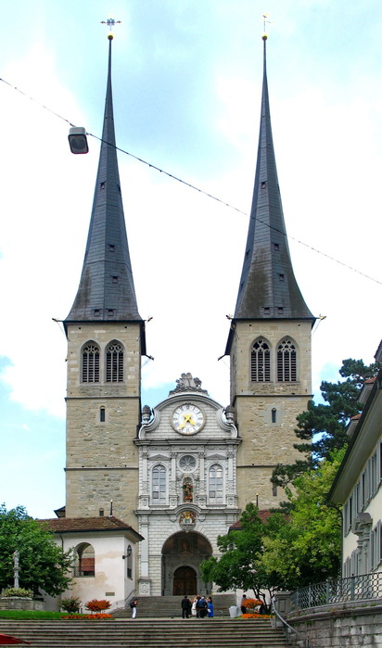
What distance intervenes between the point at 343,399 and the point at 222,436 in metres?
10.5

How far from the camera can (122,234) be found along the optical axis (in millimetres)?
76875

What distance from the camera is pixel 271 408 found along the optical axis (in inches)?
2771

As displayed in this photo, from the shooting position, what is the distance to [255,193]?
3103 inches

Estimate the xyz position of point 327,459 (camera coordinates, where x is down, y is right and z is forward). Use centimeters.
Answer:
(689, 696, 5850)

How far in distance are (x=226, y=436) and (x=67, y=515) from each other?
1079 centimetres

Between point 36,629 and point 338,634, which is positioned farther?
point 36,629

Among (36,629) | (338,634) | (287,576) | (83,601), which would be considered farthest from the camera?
(83,601)

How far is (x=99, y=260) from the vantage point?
246 feet

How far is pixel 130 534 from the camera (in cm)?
5591

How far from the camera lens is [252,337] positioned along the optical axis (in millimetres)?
72375

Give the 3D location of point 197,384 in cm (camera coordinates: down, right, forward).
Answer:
(380, 44, 7256)

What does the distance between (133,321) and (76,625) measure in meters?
37.0

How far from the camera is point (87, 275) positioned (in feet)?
246

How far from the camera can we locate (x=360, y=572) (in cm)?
2992

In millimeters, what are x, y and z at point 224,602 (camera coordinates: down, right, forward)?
(14317, 1742, 59156)

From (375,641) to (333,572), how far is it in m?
22.9

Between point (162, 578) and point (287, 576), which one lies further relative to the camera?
point (162, 578)

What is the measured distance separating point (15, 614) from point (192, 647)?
8.90m

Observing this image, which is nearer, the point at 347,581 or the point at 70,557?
the point at 347,581

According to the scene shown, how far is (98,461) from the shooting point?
228 ft

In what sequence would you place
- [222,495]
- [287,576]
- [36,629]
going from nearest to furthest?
[36,629]
[287,576]
[222,495]

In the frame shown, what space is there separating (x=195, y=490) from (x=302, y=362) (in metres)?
10.4
